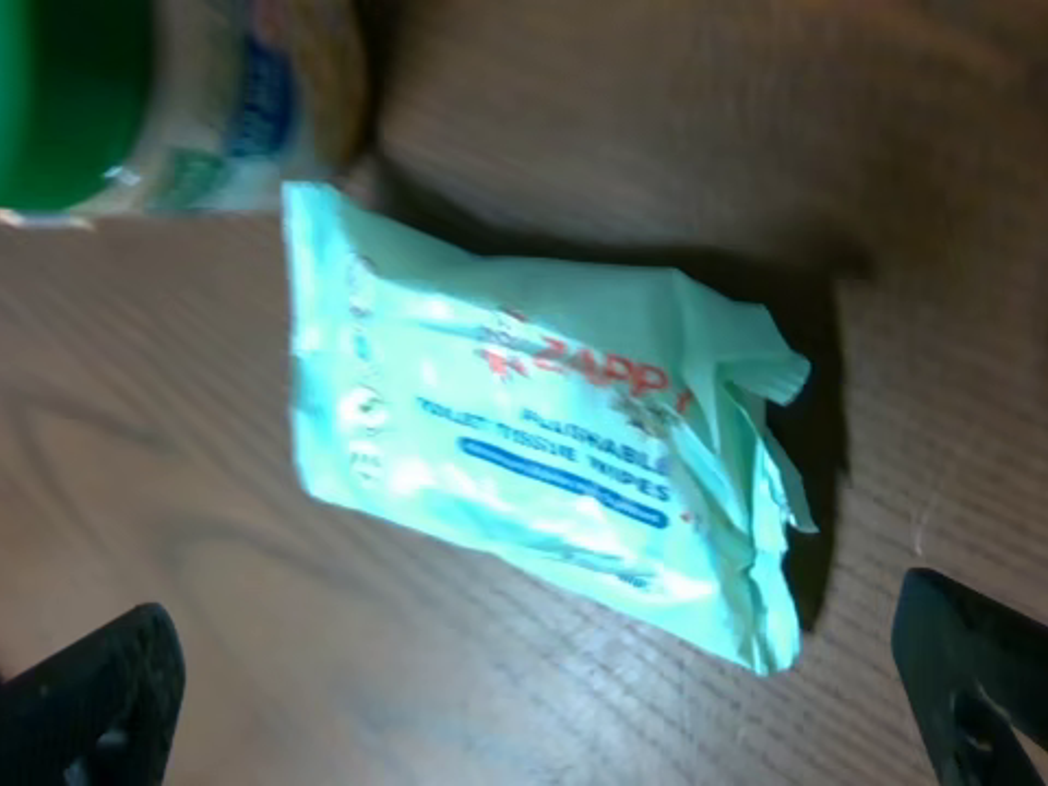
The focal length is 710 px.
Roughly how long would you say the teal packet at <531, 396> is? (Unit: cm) 12.6 cm
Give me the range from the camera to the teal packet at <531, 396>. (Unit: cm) 14.0 cm
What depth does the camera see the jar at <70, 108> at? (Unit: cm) 11.4 cm
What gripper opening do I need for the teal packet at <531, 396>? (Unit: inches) 2.7 in
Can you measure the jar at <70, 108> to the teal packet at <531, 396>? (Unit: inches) 3.6 in
